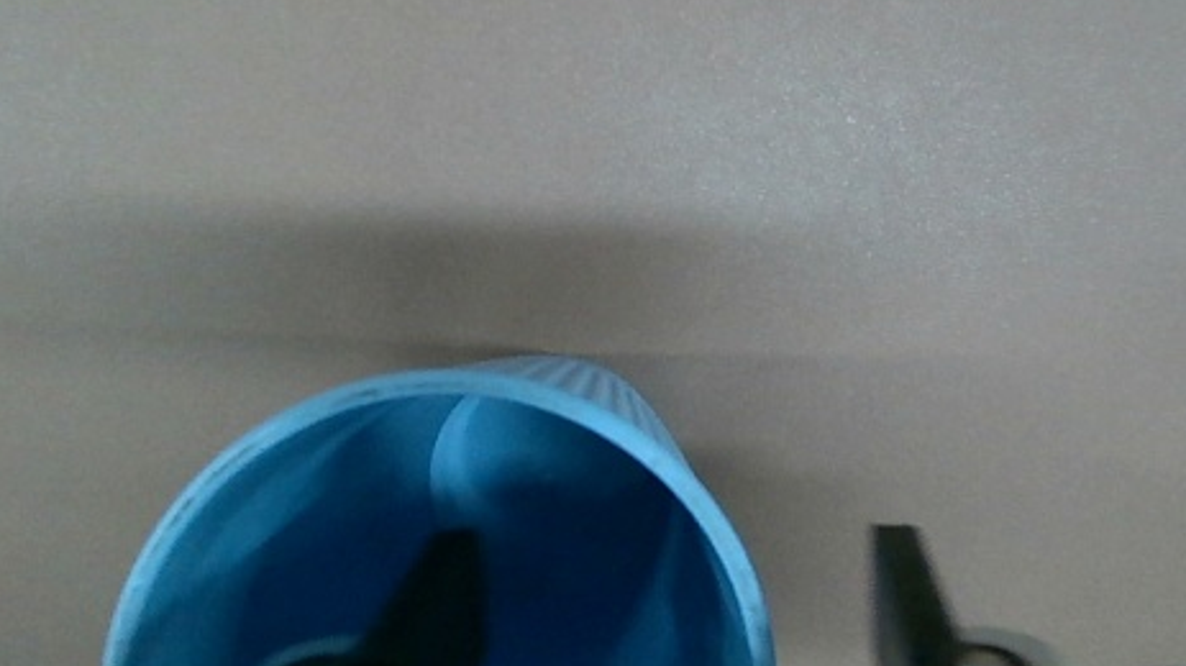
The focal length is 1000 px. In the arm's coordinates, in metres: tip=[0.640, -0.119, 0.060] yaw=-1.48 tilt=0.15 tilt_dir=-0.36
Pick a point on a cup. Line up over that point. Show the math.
Cup: at (610, 526)
Where the gripper would land: (674, 486)
Offset right in the picture ~ -0.015 m
Offset up in the picture ~ -0.009 m
Picture right, in the arm's axes = (cos(yaw), sin(yaw)) = (cos(-1.48), sin(-1.48)) = (0.091, -0.996)
Picture up, in the arm's axes = (-sin(yaw), cos(yaw)) = (0.996, 0.091)
Move = offset right * picture right + offset up * picture up = -0.015 * (0.091, -0.996) + (-0.009) * (0.996, 0.091) = (-0.010, 0.014) m
Target = tip + move = (0.640, -0.119) + (-0.010, 0.014) = (0.630, -0.105) m
Length of the move = sqrt((-0.010)**2 + 0.014**2) = 0.017 m
Already lined up (within 0.02 m)? 0.017 < 0.02, so yes
